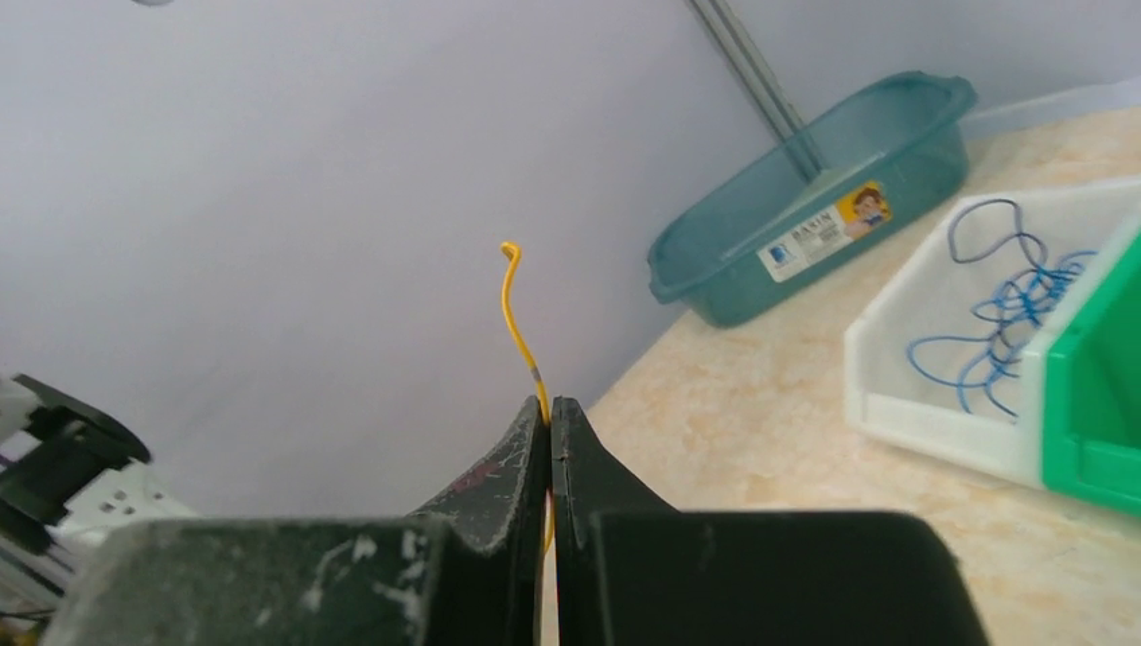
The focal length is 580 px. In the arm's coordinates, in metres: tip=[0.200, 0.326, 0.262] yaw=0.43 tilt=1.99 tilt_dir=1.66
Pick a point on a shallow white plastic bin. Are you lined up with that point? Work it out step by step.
Shallow white plastic bin: at (1083, 216)
Where the gripper would land if it went straight down: below the picture
Error right in the picture ≈ 0.258 m
Error up in the picture ≈ 0.208 m
Picture right, in the arm's axes = (cos(yaw), sin(yaw)) = (cos(0.43), sin(0.43)) = (0.909, 0.417)
Picture up, in the arm's axes = (-sin(yaw), cos(yaw)) = (-0.417, 0.909)
Move = error right × picture right + error up × picture up = 0.258 × (0.909, 0.417) + 0.208 × (-0.417, 0.909) = (0.148, 0.297) m
Target = tip + move = (0.200, 0.326) + (0.148, 0.297) = (0.348, 0.623) m
Distance to move = √(0.148² + 0.297²) = 0.332 m
Lined up (within 0.02 m)? 0.332 ≥ 0.02, so no
